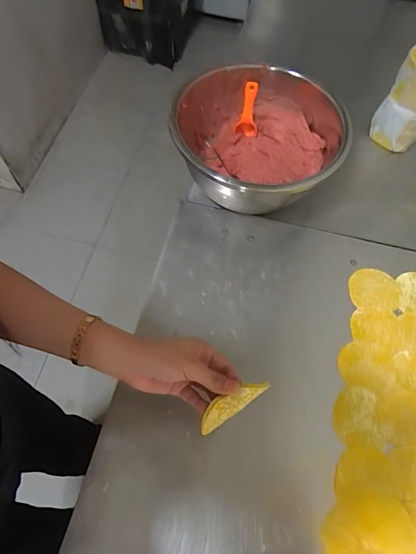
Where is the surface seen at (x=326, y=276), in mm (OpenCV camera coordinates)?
(195, -2, 626)

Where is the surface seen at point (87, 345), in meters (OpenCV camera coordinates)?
(-0.123, 0.070, 0.388)

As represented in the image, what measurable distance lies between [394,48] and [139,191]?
1.184 m

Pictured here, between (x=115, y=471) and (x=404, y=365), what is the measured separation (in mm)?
435

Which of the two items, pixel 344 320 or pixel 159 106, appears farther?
pixel 159 106

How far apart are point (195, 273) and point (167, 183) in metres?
1.339

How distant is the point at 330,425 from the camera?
52.6cm

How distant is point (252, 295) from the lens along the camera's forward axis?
614 millimetres

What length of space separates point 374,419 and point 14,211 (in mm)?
1544

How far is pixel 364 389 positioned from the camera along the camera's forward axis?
549 millimetres

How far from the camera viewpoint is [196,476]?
497mm

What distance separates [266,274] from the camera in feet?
2.058

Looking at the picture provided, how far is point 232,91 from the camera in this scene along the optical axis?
732mm

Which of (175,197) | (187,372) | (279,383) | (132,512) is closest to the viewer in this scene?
(187,372)

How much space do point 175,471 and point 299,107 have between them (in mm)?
648

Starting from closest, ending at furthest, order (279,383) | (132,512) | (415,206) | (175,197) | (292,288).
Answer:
(132,512) < (279,383) < (292,288) < (415,206) < (175,197)

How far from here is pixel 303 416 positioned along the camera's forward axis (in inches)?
21.01

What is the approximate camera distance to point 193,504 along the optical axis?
0.483 m

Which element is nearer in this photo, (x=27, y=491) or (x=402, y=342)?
(x=402, y=342)

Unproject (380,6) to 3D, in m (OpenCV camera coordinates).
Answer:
(0.501, -0.785, 1.101)

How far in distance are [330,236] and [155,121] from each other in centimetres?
161.7

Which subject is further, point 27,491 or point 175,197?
point 175,197

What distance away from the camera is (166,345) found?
1.277ft
